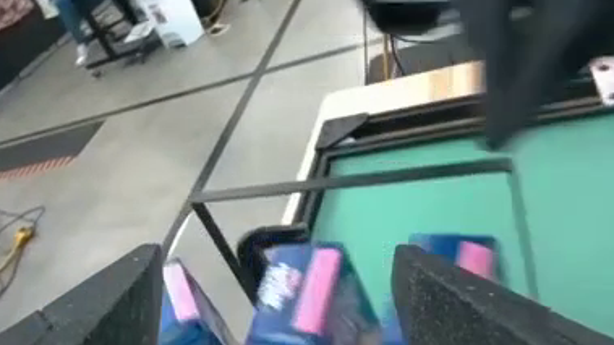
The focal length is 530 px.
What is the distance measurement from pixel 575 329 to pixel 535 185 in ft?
1.52

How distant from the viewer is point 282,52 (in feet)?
10.74

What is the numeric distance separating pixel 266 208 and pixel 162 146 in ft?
3.50

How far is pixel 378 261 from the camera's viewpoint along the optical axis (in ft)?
1.64

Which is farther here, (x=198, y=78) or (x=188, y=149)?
(x=198, y=78)

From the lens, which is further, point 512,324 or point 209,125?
point 209,125

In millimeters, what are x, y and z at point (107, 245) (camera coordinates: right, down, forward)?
(-908, 333, 2287)

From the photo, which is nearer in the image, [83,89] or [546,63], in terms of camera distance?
[546,63]

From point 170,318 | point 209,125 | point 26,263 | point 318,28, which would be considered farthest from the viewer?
point 318,28

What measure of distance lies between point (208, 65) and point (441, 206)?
3286 mm

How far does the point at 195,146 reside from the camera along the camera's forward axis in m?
2.75

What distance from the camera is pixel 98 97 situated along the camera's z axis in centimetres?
394.9

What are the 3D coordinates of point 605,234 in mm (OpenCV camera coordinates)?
(229, 48, 444)

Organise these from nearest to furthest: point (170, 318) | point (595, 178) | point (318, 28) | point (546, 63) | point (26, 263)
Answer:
point (546, 63), point (170, 318), point (595, 178), point (26, 263), point (318, 28)

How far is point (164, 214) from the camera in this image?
2.33m

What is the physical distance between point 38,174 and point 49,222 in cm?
74.1

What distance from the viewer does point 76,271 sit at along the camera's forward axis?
2.21 meters

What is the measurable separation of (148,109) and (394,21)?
129.88 inches

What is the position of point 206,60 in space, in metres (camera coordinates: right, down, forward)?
(-0.723, -0.797, 3.687)

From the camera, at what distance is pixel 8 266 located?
2469 mm

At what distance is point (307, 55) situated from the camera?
3.11m

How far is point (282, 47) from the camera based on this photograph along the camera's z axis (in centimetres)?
334.2

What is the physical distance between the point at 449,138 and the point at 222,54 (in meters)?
3.26
